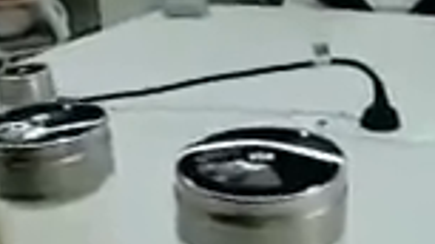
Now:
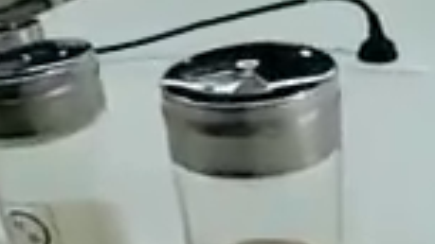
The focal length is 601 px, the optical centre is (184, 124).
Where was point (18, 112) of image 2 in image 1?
[28, 175]
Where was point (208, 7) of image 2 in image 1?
[215, 62]
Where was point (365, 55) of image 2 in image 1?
[368, 122]
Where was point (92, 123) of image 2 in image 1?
[99, 188]
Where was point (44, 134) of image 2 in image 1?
[52, 199]
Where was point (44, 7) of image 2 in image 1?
[49, 41]
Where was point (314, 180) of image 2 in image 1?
out of view
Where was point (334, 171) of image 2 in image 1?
out of view
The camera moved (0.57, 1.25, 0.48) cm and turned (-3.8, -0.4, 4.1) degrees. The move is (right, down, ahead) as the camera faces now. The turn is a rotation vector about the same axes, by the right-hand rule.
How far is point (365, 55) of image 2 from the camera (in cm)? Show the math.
Match in image 1: (368, 122)
Lens distortion: too large to triangulate
Estimated depth: about 50.5 cm
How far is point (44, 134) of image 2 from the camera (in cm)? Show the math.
Match in image 1: (52, 199)
Lens distortion: small
With the camera's turn undone = (52, 199) rotated by (3.8, 0.4, -4.1) degrees = (61, 168)
Parallax in y = 168 - 134 = 34 px
Pixels from centre = 168 - 124 = 44 px
Depth = (focal length * move down - pixels from centre * move ahead) / parallax = (601 * 1.25 - 44 * 0.48) / 34 = (751.25 - 21.12) / 34 = 730.13 / 34 = 21.5 cm
